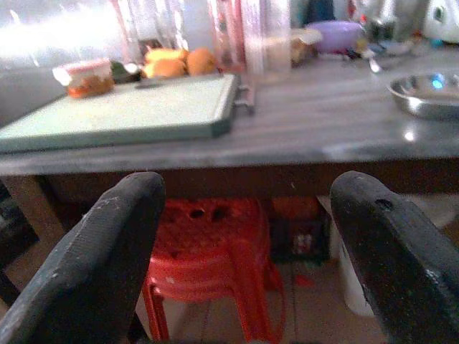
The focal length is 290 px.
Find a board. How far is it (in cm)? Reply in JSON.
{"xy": [130, 110], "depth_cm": 46.0}
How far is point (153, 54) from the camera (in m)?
0.705
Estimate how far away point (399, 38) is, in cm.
71.3
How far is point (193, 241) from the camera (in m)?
0.573
